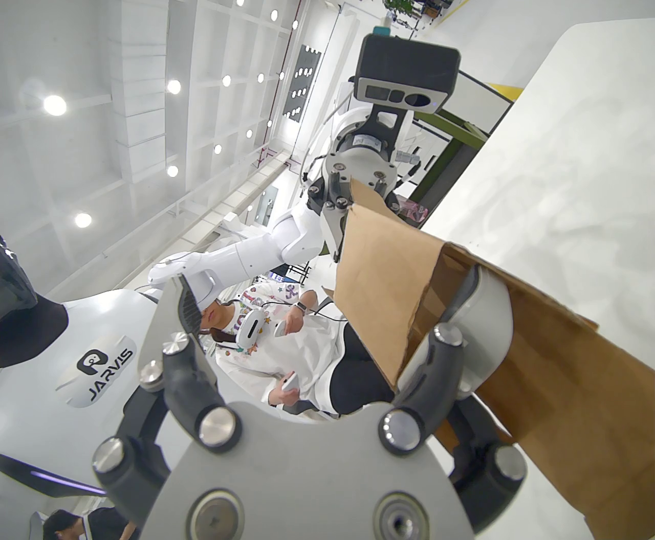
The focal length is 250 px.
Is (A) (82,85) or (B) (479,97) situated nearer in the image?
(B) (479,97)

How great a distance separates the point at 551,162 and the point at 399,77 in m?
0.29

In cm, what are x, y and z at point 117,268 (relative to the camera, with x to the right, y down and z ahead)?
(-387.0, 33.5, 435.0)

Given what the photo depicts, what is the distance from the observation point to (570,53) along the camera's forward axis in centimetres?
30.9

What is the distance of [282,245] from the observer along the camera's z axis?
1.814 feet

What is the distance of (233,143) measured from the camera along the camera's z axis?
19.251 ft

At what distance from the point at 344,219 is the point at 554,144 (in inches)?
12.92

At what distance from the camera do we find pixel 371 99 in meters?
0.18

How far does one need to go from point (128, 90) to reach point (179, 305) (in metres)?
5.12

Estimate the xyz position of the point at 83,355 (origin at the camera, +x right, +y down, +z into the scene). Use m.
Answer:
(-0.321, 0.141, 0.295)

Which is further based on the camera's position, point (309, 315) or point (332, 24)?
point (332, 24)

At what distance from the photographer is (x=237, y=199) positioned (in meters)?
6.12

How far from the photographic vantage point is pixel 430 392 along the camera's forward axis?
0.06 meters

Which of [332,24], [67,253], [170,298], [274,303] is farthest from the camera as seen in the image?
[332,24]

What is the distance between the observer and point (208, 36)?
390.5 cm

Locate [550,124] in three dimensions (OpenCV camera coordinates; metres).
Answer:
(0.324, -0.179, 0.319)

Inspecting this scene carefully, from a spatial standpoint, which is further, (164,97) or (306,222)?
(164,97)

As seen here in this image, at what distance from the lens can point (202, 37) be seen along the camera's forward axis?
12.590ft

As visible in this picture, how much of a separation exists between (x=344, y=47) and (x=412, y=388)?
6702mm

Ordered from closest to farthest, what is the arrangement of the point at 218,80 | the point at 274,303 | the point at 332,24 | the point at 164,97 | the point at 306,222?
the point at 306,222, the point at 274,303, the point at 164,97, the point at 218,80, the point at 332,24

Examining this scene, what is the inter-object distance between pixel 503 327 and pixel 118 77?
5.16 metres

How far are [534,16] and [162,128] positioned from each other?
16.881 feet

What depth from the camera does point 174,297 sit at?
0.10 m
